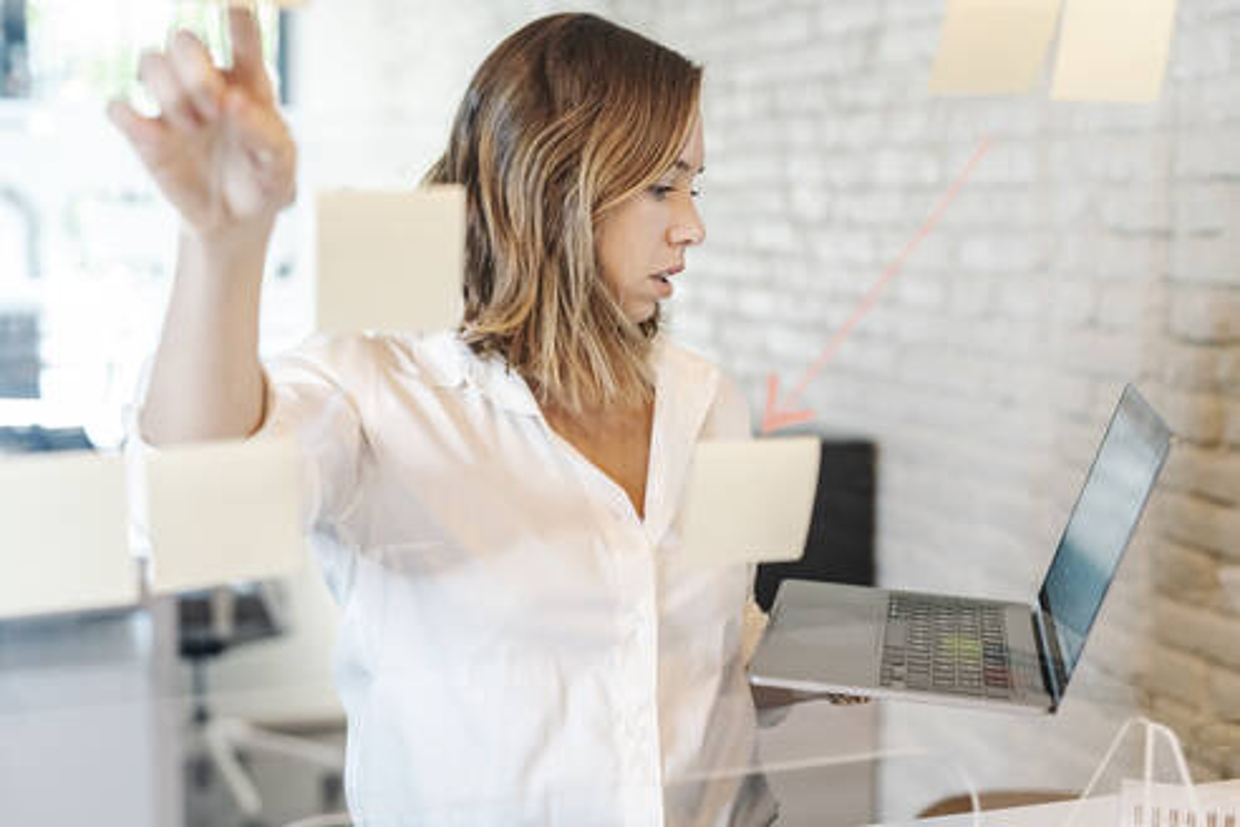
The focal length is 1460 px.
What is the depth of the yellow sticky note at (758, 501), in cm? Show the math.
Edges: (684, 501), (814, 501)
Physical size ~ 11.0 cm
Size in the image = 814 - 684 = 130 px
Distance from the camera = focal length * physical size / size in the image = 1460 * 11.0 / 130 = 123.5 cm
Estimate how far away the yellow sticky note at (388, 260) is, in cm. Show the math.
Edges: (314, 255), (463, 255)
Physical size ~ 10.5 cm
Size in the image = 463 - 314 = 149 px
Distance from the camera = focal length * physical size / size in the image = 1460 * 10.5 / 149 = 102.9 cm
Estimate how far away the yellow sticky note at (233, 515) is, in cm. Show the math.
Edges: (146, 515), (303, 516)
Physical size ~ 10.8 cm
Size in the image = sqrt((303 - 146)**2 + (516 - 515)**2) = 157 px
Distance from the camera = focal length * physical size / size in the image = 1460 * 10.8 / 157 = 100.4 cm
